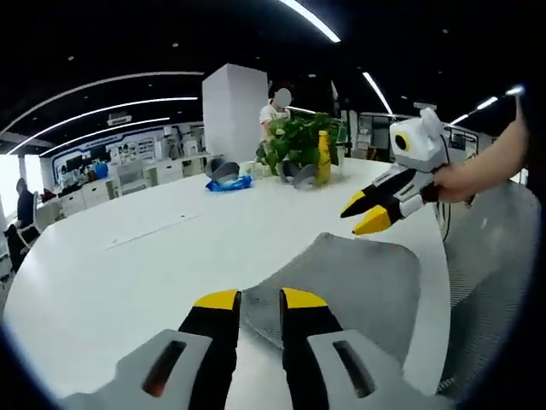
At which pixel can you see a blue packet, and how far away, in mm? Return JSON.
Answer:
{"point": [229, 183], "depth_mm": 663}
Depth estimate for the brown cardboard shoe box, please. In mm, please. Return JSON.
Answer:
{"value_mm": null}
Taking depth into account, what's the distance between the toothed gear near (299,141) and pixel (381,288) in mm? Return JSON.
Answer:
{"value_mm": null}
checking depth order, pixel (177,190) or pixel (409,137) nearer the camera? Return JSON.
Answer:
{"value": "pixel (409,137)"}
